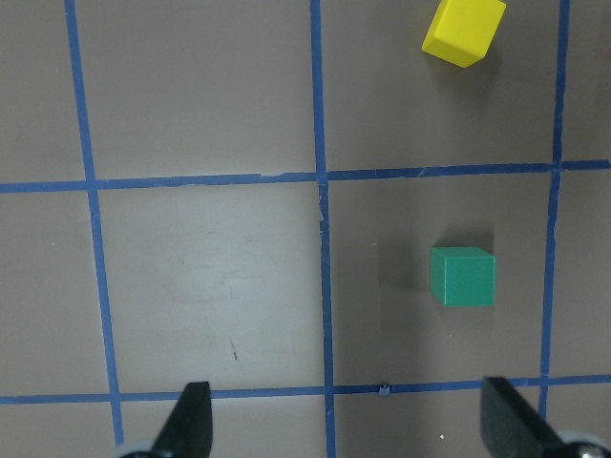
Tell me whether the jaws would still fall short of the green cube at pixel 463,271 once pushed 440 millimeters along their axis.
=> no
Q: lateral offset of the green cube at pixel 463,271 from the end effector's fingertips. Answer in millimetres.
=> 134 millimeters right.
